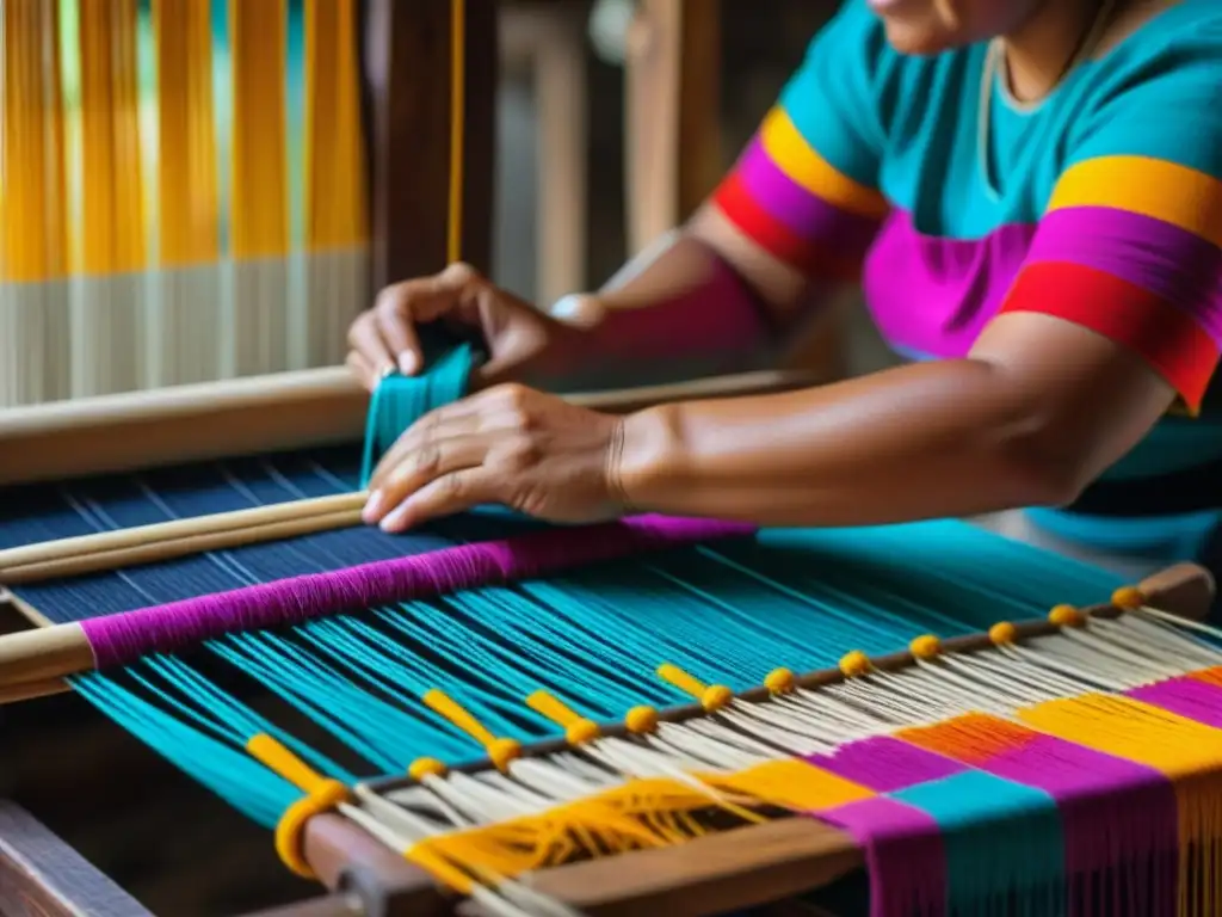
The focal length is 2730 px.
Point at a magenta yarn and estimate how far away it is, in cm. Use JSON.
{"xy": [384, 583], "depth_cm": 163.3}
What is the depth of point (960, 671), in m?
1.588
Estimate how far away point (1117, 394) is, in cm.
162.6
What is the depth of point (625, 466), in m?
1.651
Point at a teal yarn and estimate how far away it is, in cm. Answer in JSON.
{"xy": [412, 401], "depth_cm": 181.5}
